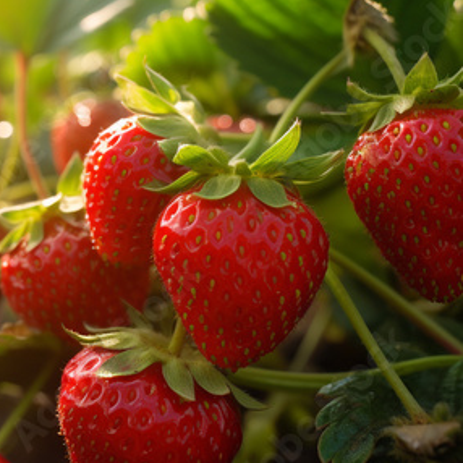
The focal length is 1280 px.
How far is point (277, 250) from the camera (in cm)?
23.6
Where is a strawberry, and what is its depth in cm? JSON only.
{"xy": [240, 269], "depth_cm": 23.7}
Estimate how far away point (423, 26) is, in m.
0.298
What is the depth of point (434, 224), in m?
0.241
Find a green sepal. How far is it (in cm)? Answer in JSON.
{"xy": [169, 127], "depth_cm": 25.6}
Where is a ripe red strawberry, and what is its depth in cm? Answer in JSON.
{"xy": [143, 429], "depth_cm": 24.4}
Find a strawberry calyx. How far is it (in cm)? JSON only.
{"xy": [164, 355], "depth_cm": 25.0}
